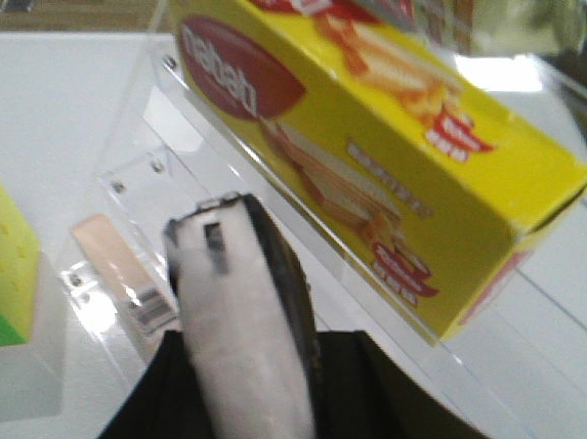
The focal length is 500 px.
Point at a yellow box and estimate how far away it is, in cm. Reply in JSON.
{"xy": [428, 178], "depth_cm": 16.5}
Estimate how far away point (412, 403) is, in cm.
8.6
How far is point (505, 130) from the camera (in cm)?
16.4
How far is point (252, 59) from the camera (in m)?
0.213
